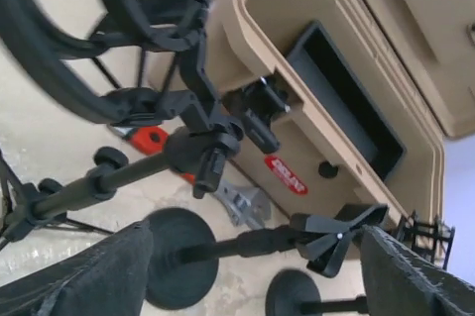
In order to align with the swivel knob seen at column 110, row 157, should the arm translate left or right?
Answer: I'm going with left.
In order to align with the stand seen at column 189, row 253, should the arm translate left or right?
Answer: I'm going with left.
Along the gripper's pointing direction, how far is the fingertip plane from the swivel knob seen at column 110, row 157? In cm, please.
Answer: The swivel knob seen at column 110, row 157 is 10 centimetres ahead.
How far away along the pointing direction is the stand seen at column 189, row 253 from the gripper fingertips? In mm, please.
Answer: 146 millimetres.
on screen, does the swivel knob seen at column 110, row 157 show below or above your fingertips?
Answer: The swivel knob seen at column 110, row 157 appears above the fingertips in the photo.
